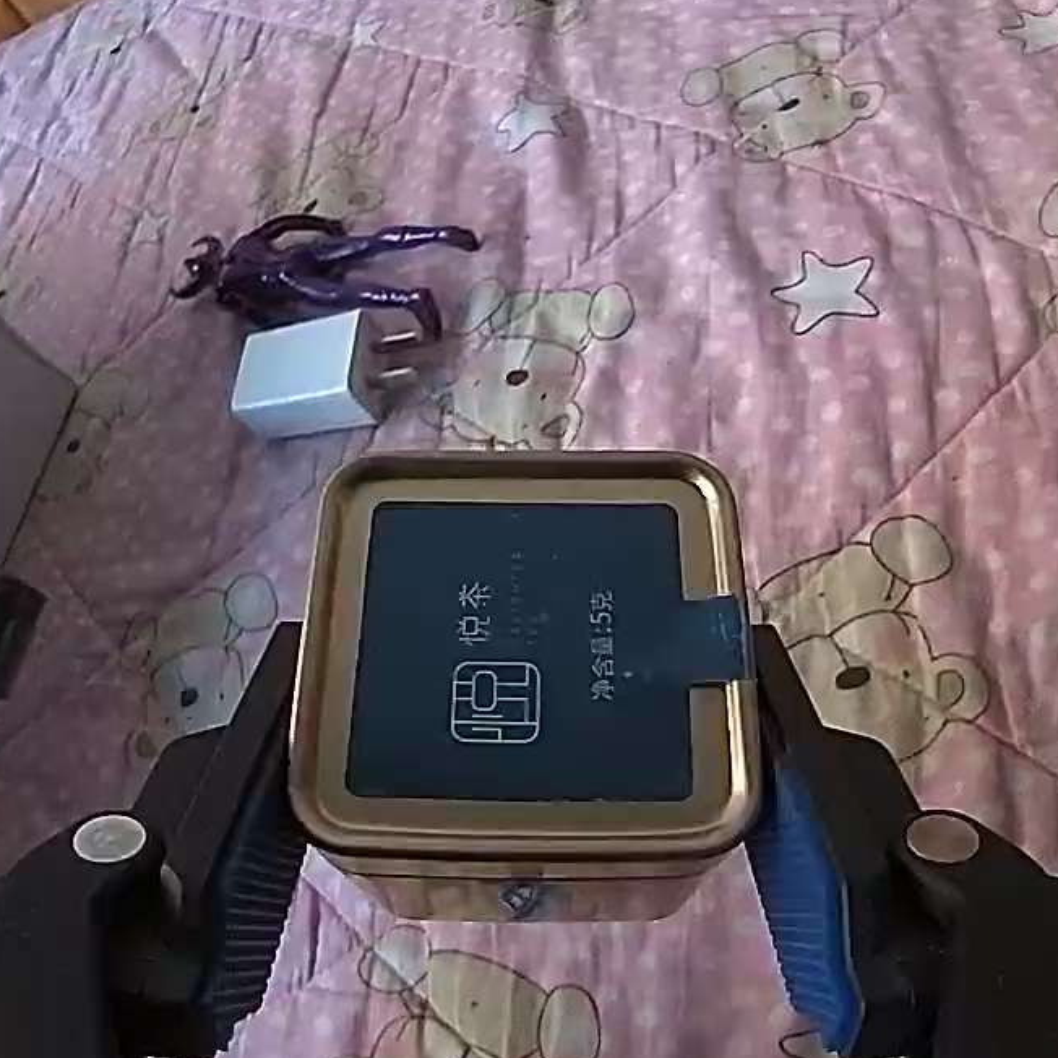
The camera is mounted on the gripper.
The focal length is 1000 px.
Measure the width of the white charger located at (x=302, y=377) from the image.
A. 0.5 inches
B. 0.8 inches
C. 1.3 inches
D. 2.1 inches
C
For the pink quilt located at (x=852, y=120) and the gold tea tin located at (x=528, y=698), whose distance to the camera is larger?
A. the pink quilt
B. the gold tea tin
A
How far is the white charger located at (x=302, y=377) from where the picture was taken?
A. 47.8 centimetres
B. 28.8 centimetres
B
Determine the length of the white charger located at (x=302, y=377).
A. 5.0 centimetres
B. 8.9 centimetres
A
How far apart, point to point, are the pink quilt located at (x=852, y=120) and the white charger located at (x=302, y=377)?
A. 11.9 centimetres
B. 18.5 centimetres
B
